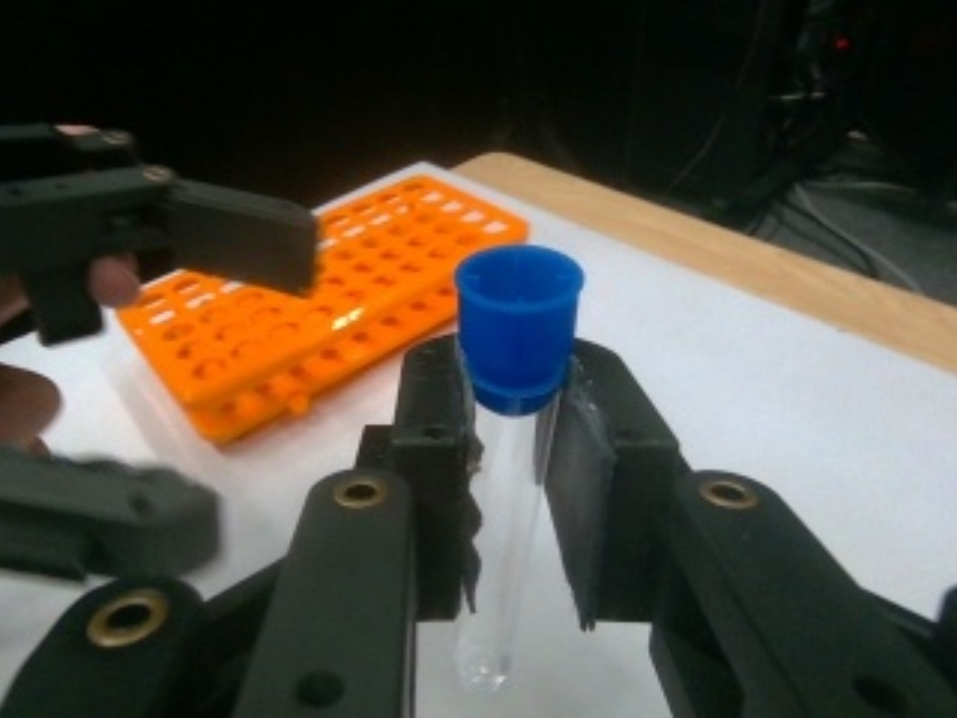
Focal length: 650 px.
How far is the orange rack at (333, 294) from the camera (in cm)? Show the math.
Real span: about 24.0 cm
Edges: (160, 378), (525, 221)
Apparent span = sqrt((525 - 160)^2 + (378 - 221)^2) = 397 px
Depth = focal length * real span / apparent span = 650 * 24.0 / 397 = 39.3 cm
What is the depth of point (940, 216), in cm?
161.0
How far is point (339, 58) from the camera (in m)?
1.12
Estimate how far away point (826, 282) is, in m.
0.45
